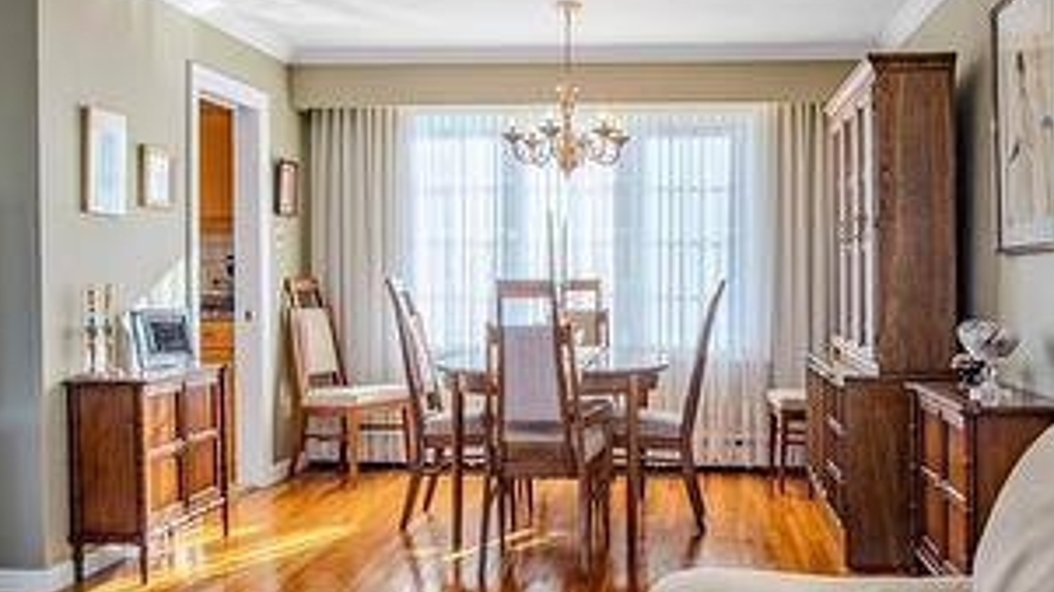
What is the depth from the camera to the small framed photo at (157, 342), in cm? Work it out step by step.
Opposite edges: (130, 339), (194, 339)
Actual span across the line of sight ≈ 26.6 cm
Span in the image = 194 - 130 = 64 px
Focal length ≈ 1100 px
Distance from the camera = focal length * actual span / span in the image = 1100 * 26.6 / 64 = 457.2 cm
